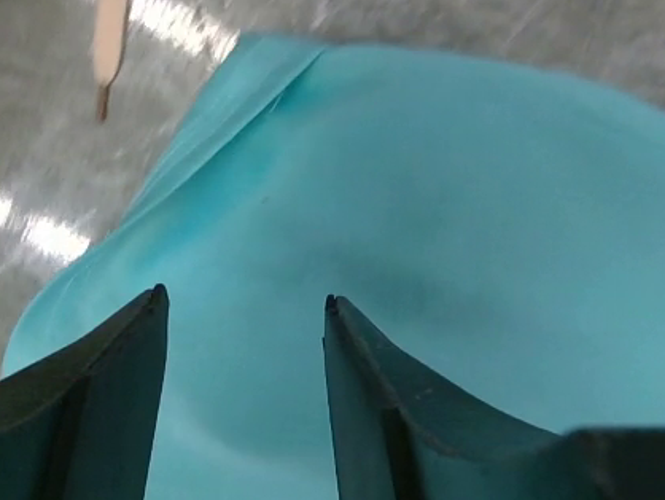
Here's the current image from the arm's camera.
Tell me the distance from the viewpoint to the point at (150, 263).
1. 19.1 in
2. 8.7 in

2.

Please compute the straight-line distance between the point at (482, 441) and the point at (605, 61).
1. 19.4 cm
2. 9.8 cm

1.

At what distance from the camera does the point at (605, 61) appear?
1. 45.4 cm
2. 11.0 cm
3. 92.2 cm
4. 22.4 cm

4.

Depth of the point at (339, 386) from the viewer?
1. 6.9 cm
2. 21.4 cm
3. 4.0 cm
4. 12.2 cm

4.

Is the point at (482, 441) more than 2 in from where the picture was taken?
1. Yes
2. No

1.

